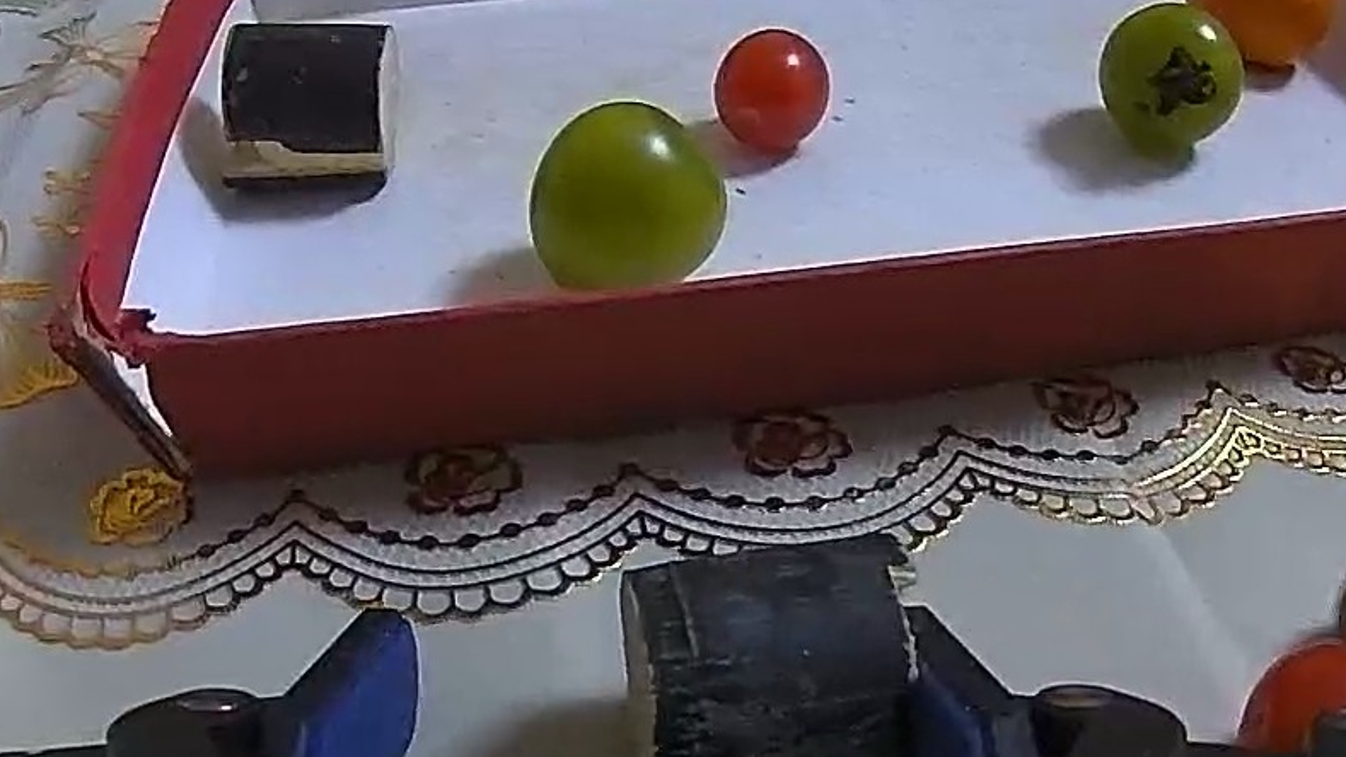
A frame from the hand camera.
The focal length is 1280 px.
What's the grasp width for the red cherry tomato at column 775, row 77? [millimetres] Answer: 27 millimetres
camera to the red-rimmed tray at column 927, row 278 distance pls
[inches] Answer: 7.6 inches
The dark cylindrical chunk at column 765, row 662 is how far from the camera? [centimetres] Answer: 12.9 centimetres
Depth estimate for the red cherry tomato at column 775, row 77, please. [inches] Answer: 10.7 inches
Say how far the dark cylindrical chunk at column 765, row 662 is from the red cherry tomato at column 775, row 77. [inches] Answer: 6.6 inches
